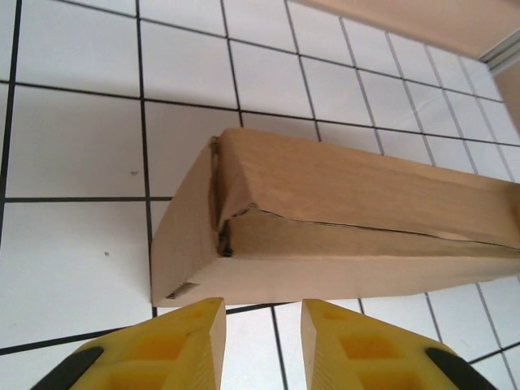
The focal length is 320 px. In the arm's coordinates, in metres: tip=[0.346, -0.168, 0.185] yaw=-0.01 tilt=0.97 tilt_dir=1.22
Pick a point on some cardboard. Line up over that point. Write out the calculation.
Cardboard: pixel (374, 239)
Spot straight below the gripper: (156, 331)
Gap right in the picture: about 0.062 m
Gap up in the picture: about 0.035 m
Picture right, in the arm's axes = (cos(yaw), sin(yaw)) = (cos(-0.01), sin(-0.01)) = (1.000, -0.010)
Picture up, in the arm's axes = (-sin(yaw), cos(yaw)) = (0.010, 1.000)
Move = gap right * picture right + gap up * picture up = 0.062 * (1.000, -0.010) + 0.035 * (0.010, 1.000) = (0.062, 0.034) m
Goal = tip + move = (0.346, -0.168) + (0.062, 0.034) = (0.408, -0.134) m
Length of the move = sqrt(0.062^2 + 0.034^2) = 0.071 m
Lined up to begin with (within 0.02 m)? 0.071 >= 0.02, so no
